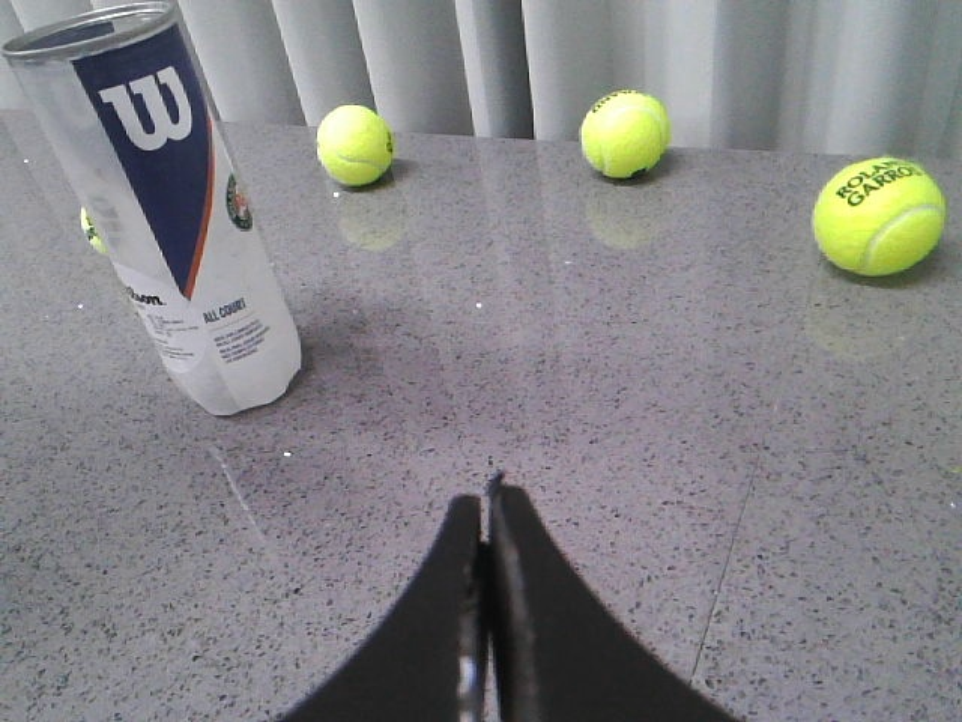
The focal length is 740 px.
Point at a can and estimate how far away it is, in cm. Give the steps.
Pixel: (173, 211)
Endpoints: (101, 240), (236, 170)
Span in the image = √((236 − 101)² + (240 − 170)²) = 152 px
True span ≈ 7.1 cm
Depth = focal length × true span / span in the image = 740 × 7.1 / 152 = 34.6 cm
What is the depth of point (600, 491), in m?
0.35
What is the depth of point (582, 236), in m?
0.54
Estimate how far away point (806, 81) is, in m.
0.61
